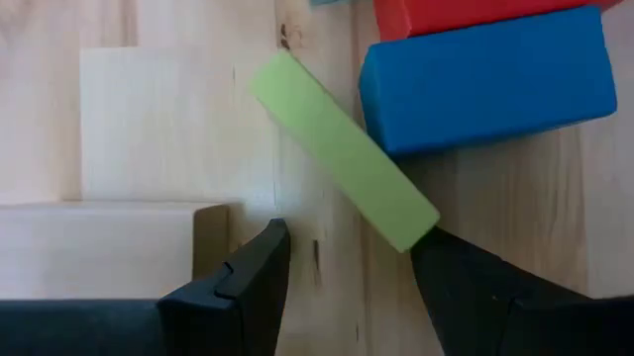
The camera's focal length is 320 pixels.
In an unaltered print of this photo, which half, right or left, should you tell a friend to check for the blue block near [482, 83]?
Right
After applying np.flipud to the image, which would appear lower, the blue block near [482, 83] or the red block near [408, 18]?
The red block
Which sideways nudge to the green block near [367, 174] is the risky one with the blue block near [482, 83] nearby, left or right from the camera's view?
Right
